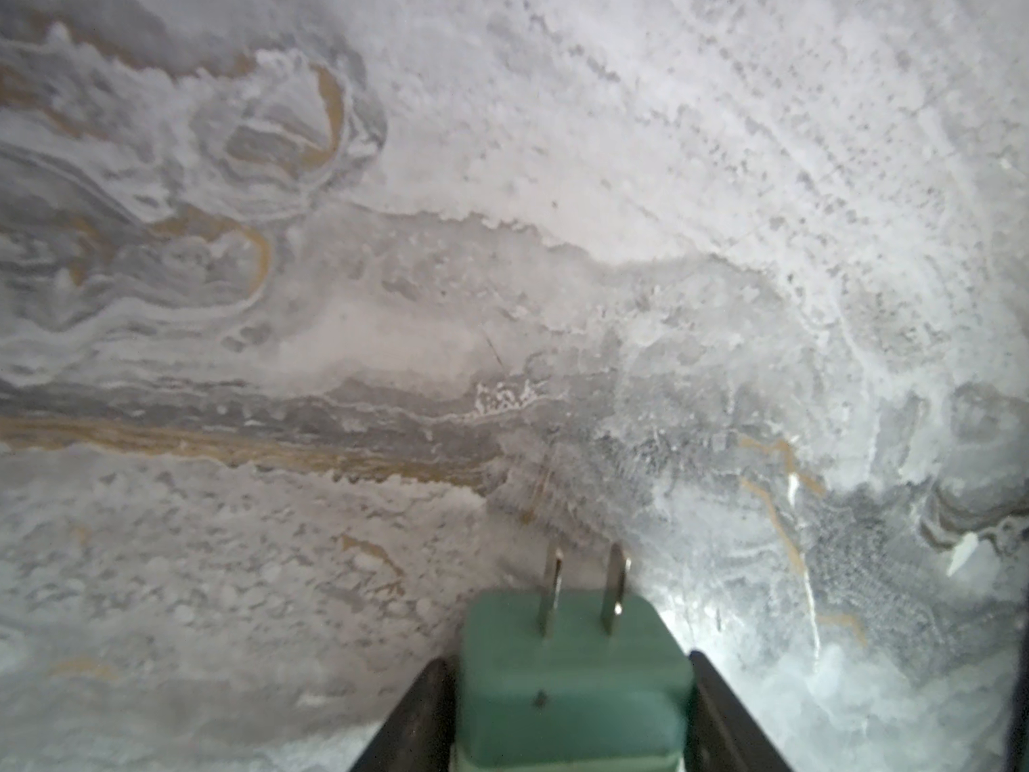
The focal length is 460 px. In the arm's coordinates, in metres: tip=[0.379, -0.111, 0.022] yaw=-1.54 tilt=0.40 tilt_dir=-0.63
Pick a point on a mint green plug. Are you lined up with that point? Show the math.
Mint green plug: pixel (564, 703)
Going straight down, the gripper lands at: (568, 671)
Error right in the picture ≈ -0.006 m
Error up in the picture ≈ 0.009 m (as if seen from straight overhead; perspective puts the point's pixel below the landing spot)
Picture right, in the arm's axes = (cos(yaw), sin(yaw)) = (cos(-1.54), sin(-1.54)) = (0.031, -1.000)
Picture up, in the arm's axes = (-sin(yaw), cos(yaw)) = (1.000, 0.031)
Move = error right * picture right + error up * picture up = -0.006 * (0.031, -1.000) + 0.009 * (1.000, 0.031) = (0.009, 0.006) m
Target = tip + move = (0.379, -0.111) + (0.009, 0.006) = (0.388, -0.105) m
Length of the move = sqrt(0.009^2 + 0.006^2) = 0.011 m
Lined up (within 0.02 m)? 0.011 < 0.02, so yes
